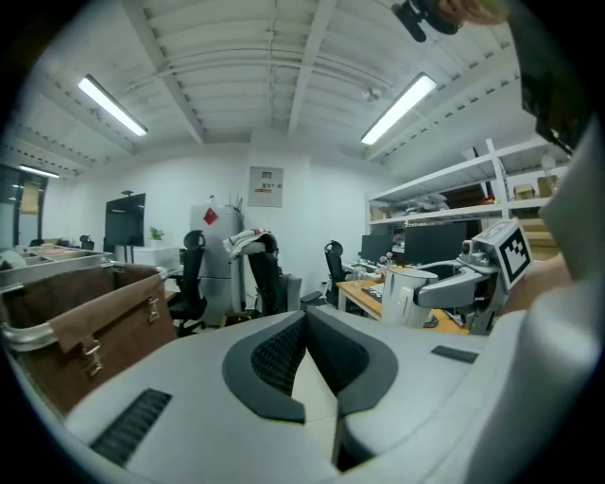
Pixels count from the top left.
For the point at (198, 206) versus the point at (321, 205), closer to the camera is the point at (198, 206).
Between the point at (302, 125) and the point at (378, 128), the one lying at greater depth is the point at (302, 125).
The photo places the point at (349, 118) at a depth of 1.67 meters.
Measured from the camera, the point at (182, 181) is 1.76 meters away.
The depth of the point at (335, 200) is 2.30 meters.
